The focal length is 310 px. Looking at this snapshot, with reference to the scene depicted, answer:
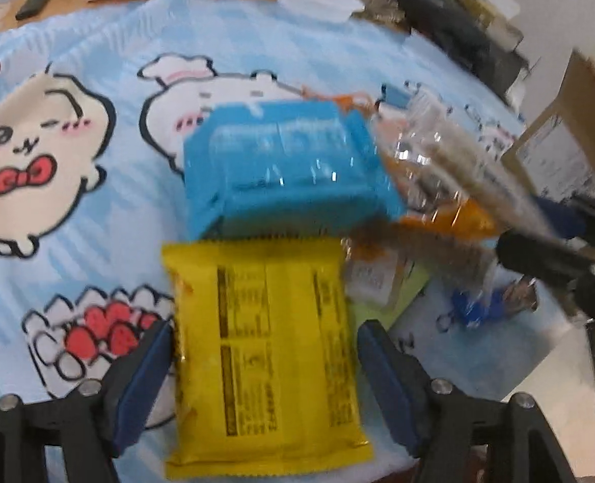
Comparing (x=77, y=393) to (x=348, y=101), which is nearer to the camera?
(x=77, y=393)

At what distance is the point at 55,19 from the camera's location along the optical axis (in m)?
0.219

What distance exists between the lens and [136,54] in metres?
0.210

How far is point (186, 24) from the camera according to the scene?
0.846 ft

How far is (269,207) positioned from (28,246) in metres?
0.123

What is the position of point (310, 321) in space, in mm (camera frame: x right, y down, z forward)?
(5, 31, 117)

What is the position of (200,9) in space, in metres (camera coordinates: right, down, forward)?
(-0.109, -0.283, 0.288)

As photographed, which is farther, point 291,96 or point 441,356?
point 291,96

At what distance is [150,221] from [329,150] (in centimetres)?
9.3

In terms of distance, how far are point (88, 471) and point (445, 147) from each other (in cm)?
15.2

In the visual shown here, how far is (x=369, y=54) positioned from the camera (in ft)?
1.100

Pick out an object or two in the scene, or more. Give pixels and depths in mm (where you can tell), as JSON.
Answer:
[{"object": "cardboard box", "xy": [589, 142]}, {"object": "yellow snack packet", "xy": [268, 356], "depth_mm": 108}, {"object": "cartoon tablecloth", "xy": [28, 214], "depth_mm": 120}, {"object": "blue packet", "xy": [288, 168], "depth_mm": 127}]

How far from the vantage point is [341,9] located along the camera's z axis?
334 mm

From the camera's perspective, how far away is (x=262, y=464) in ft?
0.297

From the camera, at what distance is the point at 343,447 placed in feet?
0.325

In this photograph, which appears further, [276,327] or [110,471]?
[276,327]

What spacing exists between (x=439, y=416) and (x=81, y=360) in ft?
0.429

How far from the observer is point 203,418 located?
0.093 meters
